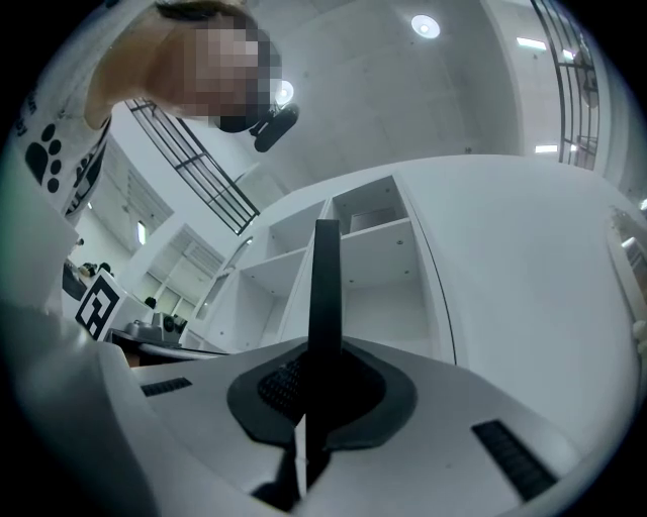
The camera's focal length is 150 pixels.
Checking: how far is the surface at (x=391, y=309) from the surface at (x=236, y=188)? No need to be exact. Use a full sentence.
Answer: In the real scene, the surface at (x=391, y=309) and the surface at (x=236, y=188) are separated by 326 cm, point to point.
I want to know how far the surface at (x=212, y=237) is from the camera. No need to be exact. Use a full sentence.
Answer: The distance from the camera to the surface at (x=212, y=237) is 196 cm.
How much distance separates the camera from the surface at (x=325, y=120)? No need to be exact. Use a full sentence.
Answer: The distance between the lens and the surface at (x=325, y=120) is 252 cm.
